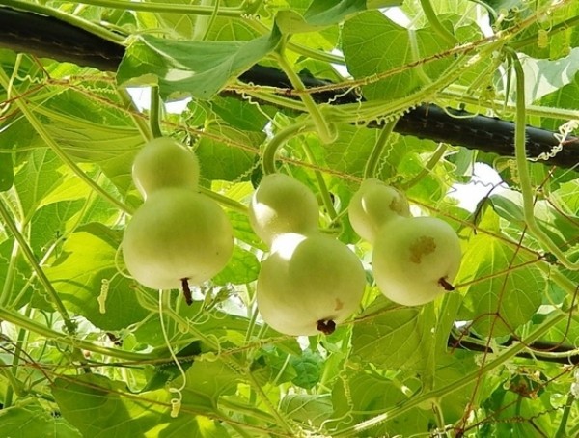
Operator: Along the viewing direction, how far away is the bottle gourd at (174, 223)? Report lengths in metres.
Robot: 0.951 metres
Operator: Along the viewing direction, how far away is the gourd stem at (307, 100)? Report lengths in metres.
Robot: 1.066 metres
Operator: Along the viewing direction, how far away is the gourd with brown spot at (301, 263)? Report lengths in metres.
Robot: 0.963 metres
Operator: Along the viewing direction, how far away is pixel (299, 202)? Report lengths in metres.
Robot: 1.054 metres
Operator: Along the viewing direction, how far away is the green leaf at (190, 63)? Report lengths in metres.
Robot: 0.965 metres
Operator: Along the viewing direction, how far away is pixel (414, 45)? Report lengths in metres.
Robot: 1.254 metres
